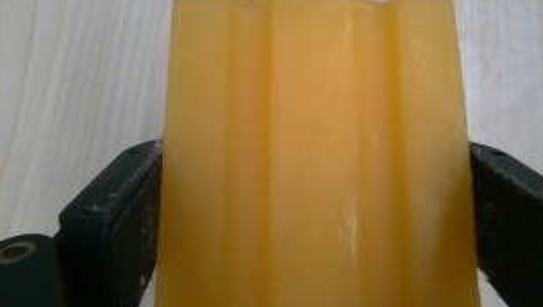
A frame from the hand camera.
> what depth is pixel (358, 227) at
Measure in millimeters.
In this image, the depth of pixel (358, 227) is roughly 73 mm.
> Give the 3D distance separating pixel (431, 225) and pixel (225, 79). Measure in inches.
The vector from pixel (431, 225) to pixel (225, 79) has a length of 2.0 in.
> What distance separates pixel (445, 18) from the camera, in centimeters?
In camera coordinates, pixel (445, 18) has a depth of 8.0 cm.
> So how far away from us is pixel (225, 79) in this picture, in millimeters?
In this image, the depth of pixel (225, 79) is roughly 79 mm.
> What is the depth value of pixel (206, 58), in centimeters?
From the viewpoint of this photo, pixel (206, 58) is 8.0 cm away.
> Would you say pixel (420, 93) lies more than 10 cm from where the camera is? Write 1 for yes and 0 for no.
0
